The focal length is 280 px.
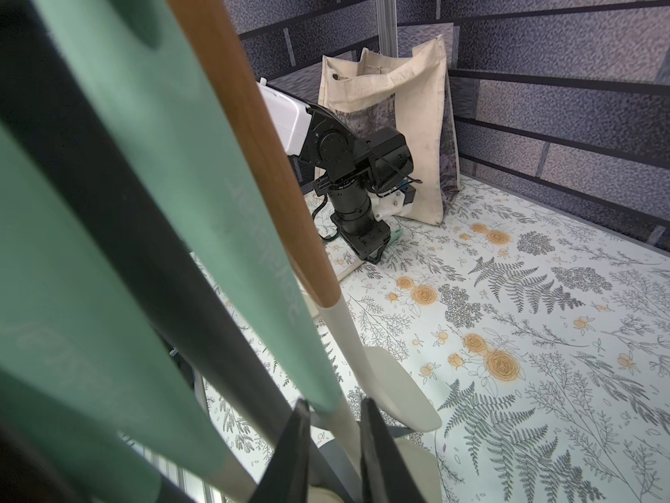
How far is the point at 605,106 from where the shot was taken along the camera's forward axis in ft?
1.532

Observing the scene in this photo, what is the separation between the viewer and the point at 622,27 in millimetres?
415

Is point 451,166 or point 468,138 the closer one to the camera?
point 451,166

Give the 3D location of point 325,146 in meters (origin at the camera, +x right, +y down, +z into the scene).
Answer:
(-0.011, -0.120, 0.347)

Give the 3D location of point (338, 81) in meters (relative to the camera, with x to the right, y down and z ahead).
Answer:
(0.006, -0.273, 0.489)

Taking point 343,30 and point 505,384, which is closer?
point 505,384

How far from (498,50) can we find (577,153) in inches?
9.47

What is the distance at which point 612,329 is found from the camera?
1.267 ft

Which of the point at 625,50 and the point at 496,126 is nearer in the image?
the point at 625,50

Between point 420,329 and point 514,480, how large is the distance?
0.191 m

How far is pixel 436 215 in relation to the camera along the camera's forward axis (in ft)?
1.959

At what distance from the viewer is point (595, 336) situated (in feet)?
1.262

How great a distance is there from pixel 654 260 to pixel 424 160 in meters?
0.389

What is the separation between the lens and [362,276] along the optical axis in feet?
1.786

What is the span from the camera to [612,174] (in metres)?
0.498

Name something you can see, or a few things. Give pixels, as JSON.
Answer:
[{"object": "brown wooden handle", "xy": [257, 144]}]

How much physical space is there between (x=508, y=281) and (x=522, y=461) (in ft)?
0.819

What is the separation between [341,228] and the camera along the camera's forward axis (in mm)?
468
